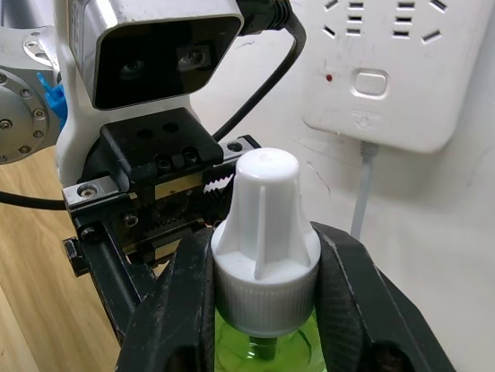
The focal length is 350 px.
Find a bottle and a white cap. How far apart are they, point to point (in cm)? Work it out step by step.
Bottle: pixel (269, 361), depth ≈ 9.1 cm
White cap: pixel (264, 245), depth ≈ 7.3 cm
Difference in the image plane ≈ 3.3 cm
Depth difference = 9.1 − 7.3 = 1.8 cm
Total distance = √(difference in the image plane² + depth difference²) = √(3.3² + 1.8²) = 3.8 cm
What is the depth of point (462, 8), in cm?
16.1
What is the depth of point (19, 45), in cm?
16.0
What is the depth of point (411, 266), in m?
0.27
